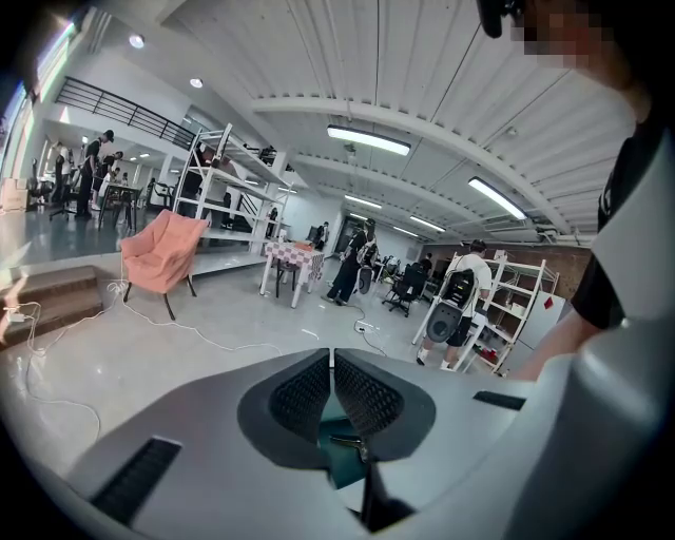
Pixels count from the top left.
Depth-wise, which is further back, the chequered table @ x=287, y=256 or the point at x=420, y=317?
Options: the point at x=420, y=317 | the chequered table @ x=287, y=256
=> the point at x=420, y=317
How far do you reckon the chequered table @ x=287, y=256 is from the point at x=438, y=147?
Options: 2.69 meters | 8.58 meters | 1.51 meters | 4.81 meters
=> 2.69 meters
i need the depth for the point at x=284, y=284
Options: 5.52 meters | 2.81 meters | 3.94 meters
=> 2.81 meters
Say whether the point at x=438, y=147 sits closer to the lens than the point at x=430, y=138 does.
Options: Yes | No
=> No
How much more remote from the camera is the point at x=324, y=193 than the point at x=300, y=166?
Options: 1.71 meters | 0.31 meters | 0.96 meters | 0.54 meters
=> 0.96 meters
